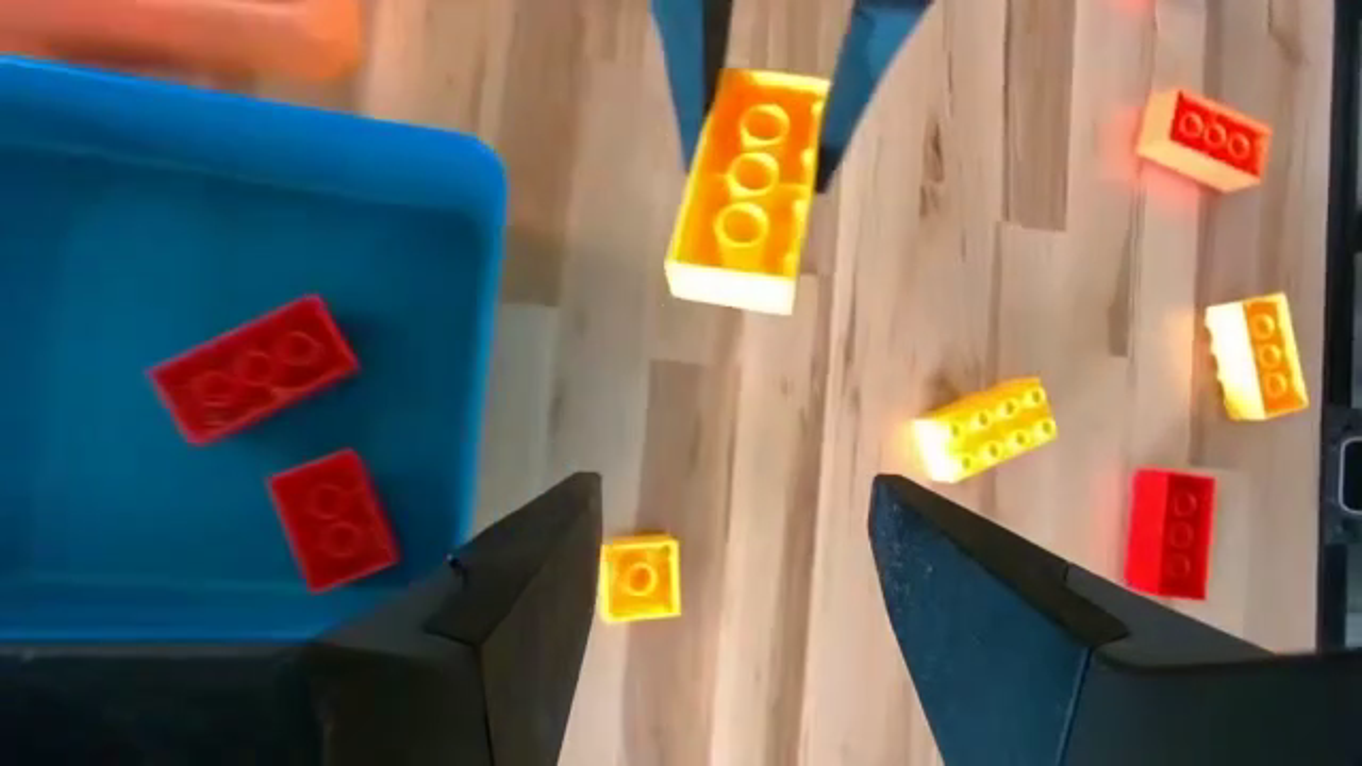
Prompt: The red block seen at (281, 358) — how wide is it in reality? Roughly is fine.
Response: 3 cm

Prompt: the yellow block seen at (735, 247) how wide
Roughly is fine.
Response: 3 cm

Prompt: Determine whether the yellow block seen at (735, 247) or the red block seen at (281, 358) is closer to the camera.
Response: The yellow block

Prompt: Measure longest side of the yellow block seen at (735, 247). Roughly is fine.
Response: 7 cm

